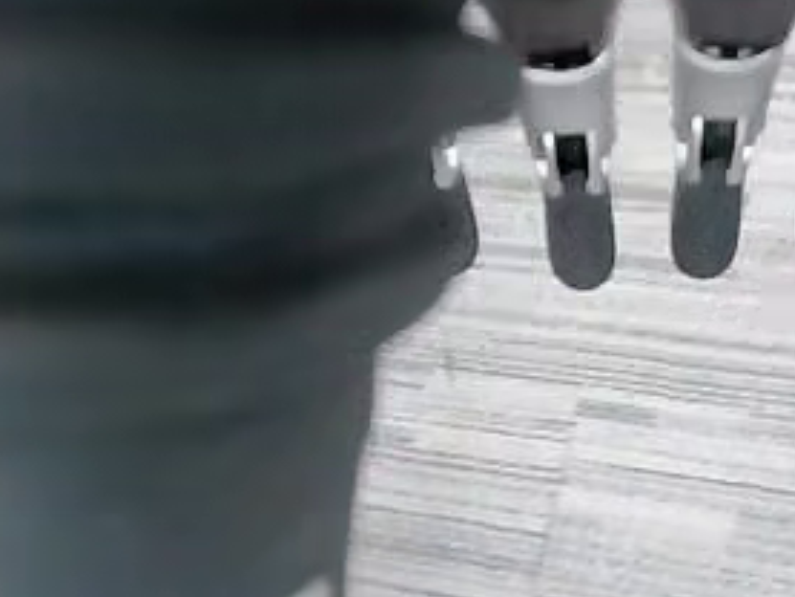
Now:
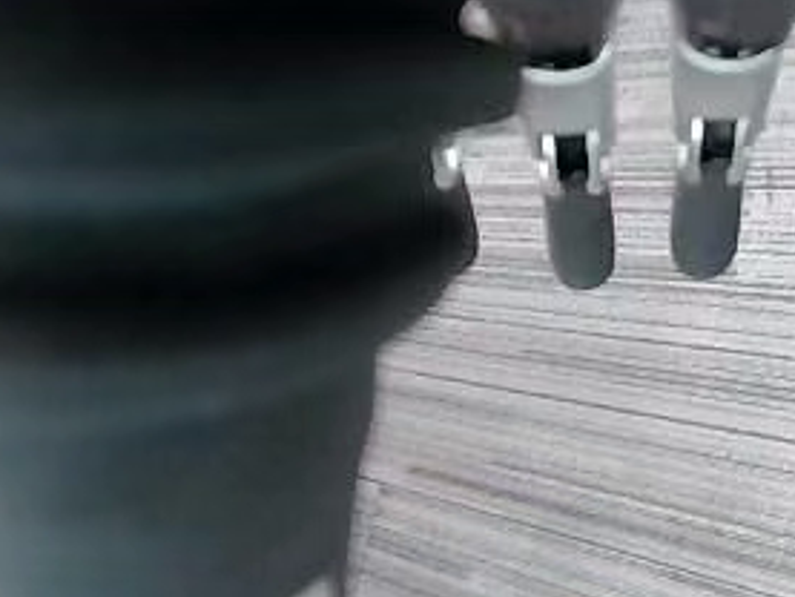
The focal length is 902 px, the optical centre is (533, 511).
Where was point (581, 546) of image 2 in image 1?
out of view
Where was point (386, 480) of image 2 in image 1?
out of view
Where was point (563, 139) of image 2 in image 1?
on the gripper
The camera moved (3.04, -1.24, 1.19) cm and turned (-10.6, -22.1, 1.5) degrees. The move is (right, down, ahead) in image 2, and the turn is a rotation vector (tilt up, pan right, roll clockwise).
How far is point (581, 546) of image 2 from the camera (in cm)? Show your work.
Match in image 1: out of view, so can't triangulate
Estimated depth ≈ 74.7 cm
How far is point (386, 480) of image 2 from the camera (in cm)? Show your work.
Match in image 1: out of view, so can't triangulate
Estimated depth ≈ 89.4 cm
